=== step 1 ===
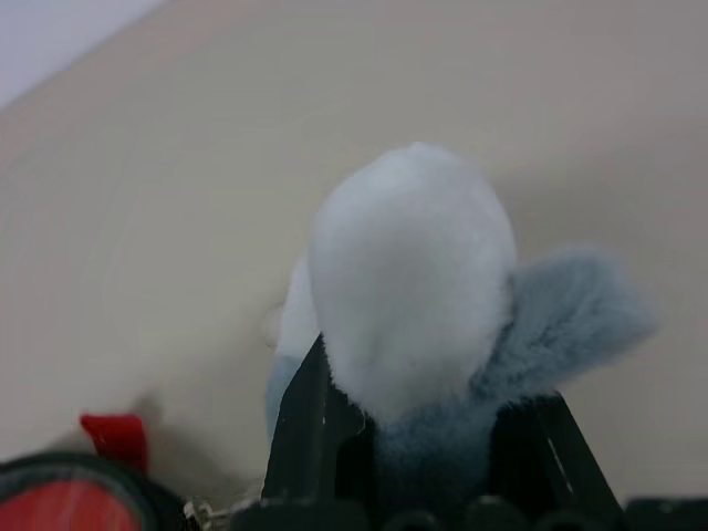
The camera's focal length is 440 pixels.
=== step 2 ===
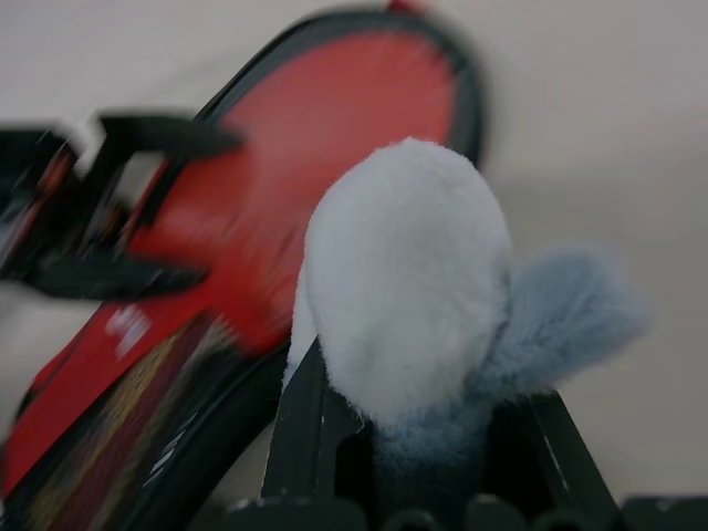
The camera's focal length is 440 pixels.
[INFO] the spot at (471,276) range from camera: 2.4 inches
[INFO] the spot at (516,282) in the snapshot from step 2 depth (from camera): 2.5 inches
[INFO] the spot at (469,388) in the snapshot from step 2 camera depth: 2.3 inches
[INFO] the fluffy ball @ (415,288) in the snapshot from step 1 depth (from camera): 2.3 inches
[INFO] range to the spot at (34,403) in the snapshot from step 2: 8.2 inches
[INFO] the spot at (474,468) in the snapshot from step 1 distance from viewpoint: 2.4 inches
